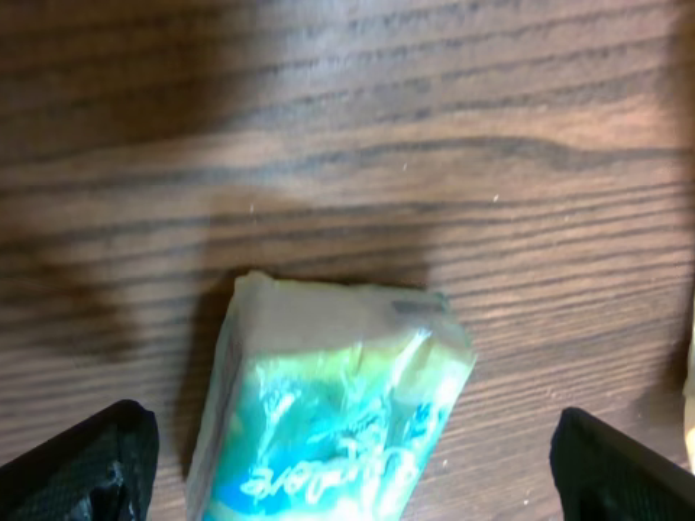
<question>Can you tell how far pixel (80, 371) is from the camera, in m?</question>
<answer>About 0.103 metres.</answer>
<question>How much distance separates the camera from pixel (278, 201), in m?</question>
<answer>About 0.096 metres.</answer>
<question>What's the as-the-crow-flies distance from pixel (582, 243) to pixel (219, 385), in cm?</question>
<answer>About 9.9 centimetres.</answer>
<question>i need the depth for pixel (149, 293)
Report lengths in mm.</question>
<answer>About 98 millimetres.</answer>
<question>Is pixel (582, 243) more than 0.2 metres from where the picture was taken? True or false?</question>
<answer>False.</answer>
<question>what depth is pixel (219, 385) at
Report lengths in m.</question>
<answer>About 0.098 metres.</answer>
